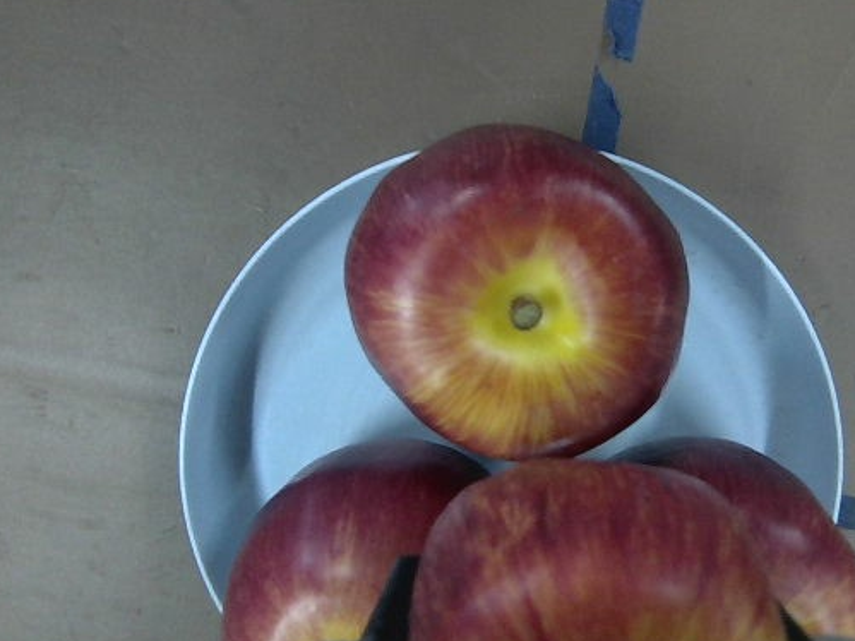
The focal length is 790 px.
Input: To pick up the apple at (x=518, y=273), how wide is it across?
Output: 0.067 m.
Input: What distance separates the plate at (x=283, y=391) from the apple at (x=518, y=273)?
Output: 0.104 m.
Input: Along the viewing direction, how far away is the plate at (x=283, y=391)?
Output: 0.231 m.
